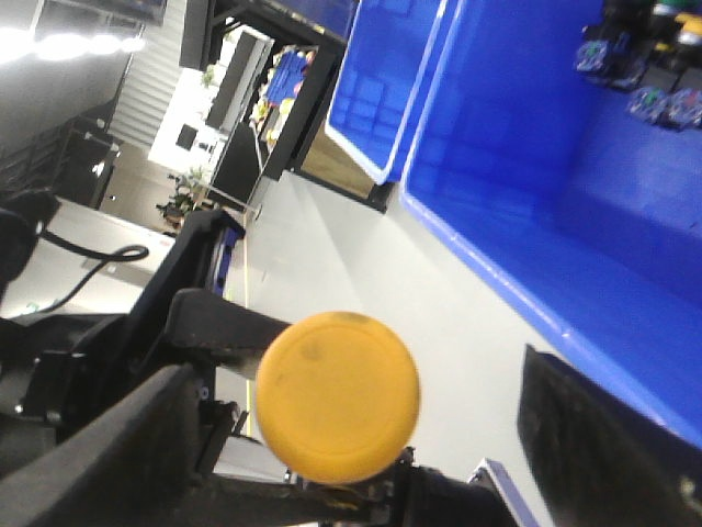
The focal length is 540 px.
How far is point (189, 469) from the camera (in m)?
0.109
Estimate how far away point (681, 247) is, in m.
0.395
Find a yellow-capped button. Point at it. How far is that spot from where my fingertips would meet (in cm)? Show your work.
Where the fingertips would meet: pixel (361, 399), depth ≈ 11.7 cm
Yellow-capped button: pixel (337, 379), depth ≈ 12.3 cm
Forward = object depth - fingertip depth = 12.3 - 11.7 = 0.6 cm
Right of the fingertips ≈ -0.5 cm
Down from the fingertips ≈ -0.3 cm
Distance = √(forward² + right² + down²) = √(0.6² + (-0.5)² + (-0.3)²) = 0.8 cm
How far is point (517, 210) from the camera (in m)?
0.531
